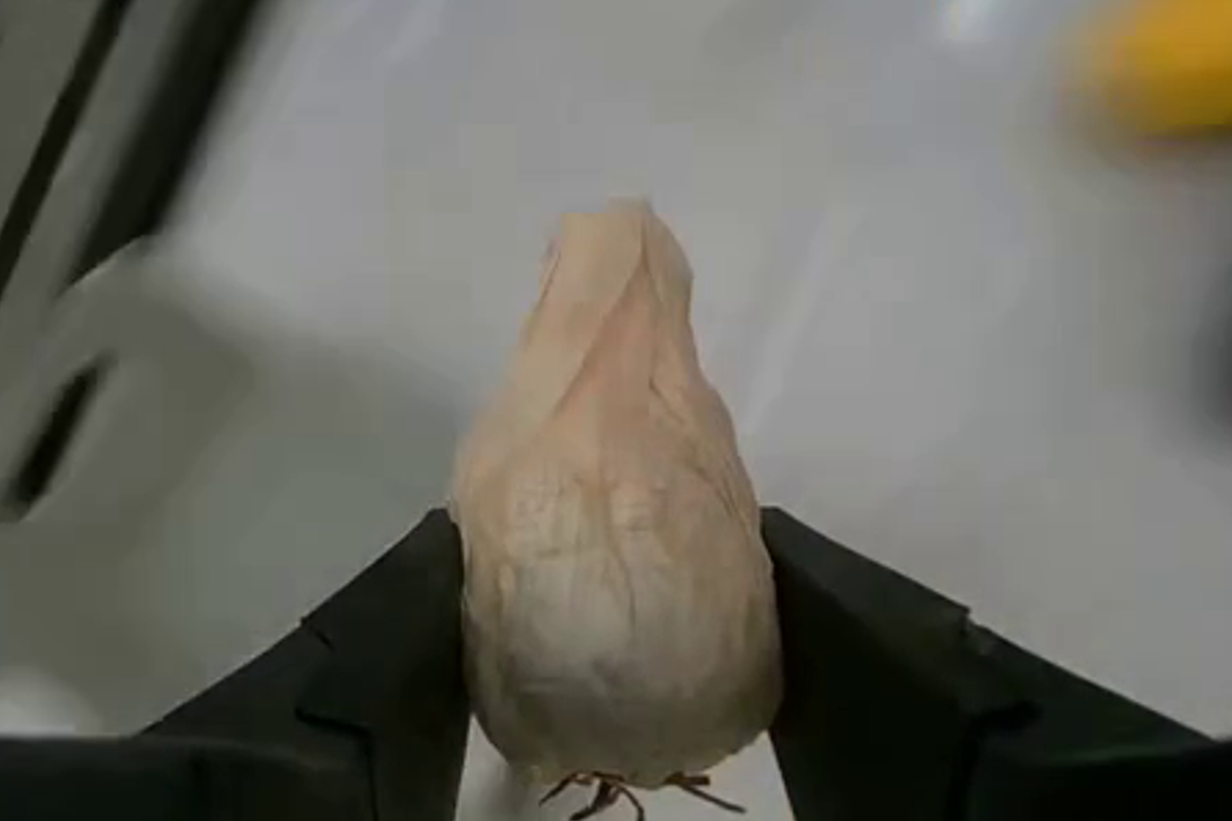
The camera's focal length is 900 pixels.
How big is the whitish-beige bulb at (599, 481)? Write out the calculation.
Real span ≈ 6.8 cm
Edges: (563, 222), (642, 788)
Apparent span = sqrt((642 - 563)^2 + (788 - 222)^2) = 571 px
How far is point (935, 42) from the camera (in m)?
0.269
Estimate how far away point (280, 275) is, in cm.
33.4
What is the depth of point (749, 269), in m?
0.277
